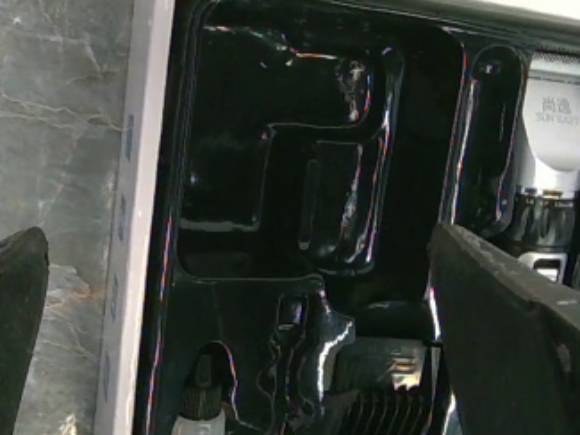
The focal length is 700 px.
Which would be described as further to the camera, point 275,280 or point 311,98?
point 311,98

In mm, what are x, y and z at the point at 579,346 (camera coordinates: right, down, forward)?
(35, 15, 88)

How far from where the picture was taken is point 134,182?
0.217 meters

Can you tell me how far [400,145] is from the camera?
0.292m

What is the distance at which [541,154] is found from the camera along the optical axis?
0.285m

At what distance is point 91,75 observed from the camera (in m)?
0.259

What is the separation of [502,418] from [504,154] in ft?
0.594

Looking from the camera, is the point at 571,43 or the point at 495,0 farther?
the point at 571,43

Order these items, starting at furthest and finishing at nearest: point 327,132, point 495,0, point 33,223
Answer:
point 327,132 → point 33,223 → point 495,0

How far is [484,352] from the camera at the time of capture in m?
0.120

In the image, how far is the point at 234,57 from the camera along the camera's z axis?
267 millimetres

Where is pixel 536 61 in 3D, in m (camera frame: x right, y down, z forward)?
(0.100, -0.064, 0.285)

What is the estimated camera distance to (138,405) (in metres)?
0.240

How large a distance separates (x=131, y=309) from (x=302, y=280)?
6.4 centimetres

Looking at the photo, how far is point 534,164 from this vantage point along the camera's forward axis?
0.285 m

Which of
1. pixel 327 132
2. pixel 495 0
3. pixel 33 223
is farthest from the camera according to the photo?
pixel 327 132

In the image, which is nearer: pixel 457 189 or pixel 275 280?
pixel 275 280

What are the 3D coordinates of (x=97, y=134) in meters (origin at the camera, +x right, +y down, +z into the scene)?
(-0.075, -0.032, 0.265)

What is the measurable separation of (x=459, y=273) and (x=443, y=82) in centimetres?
15.4

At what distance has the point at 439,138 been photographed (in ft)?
0.903

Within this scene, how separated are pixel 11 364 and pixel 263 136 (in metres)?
0.168

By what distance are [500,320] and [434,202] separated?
0.169 meters
